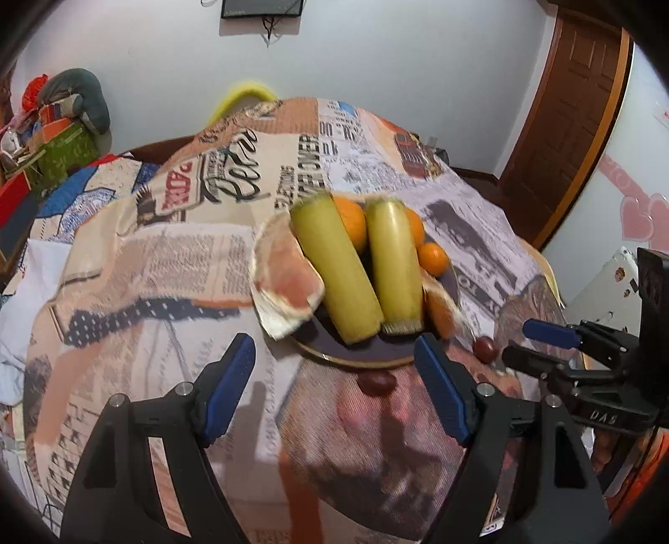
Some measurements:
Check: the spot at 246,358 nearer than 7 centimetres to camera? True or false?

False

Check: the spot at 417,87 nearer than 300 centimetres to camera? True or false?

True

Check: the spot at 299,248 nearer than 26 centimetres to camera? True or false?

True

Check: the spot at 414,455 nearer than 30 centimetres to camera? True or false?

True

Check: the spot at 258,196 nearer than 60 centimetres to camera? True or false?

True

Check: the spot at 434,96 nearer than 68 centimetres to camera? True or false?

False

